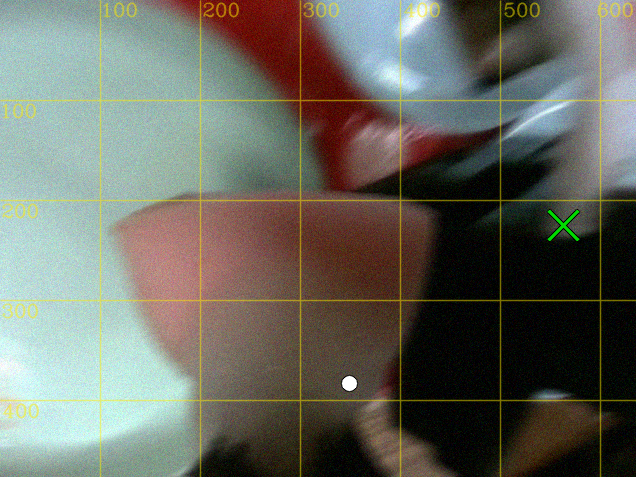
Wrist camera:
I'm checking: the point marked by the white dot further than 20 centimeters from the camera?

no

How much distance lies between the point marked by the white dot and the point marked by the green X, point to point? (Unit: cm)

6.1 centimeters

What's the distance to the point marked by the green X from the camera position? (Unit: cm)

10.2 centimeters

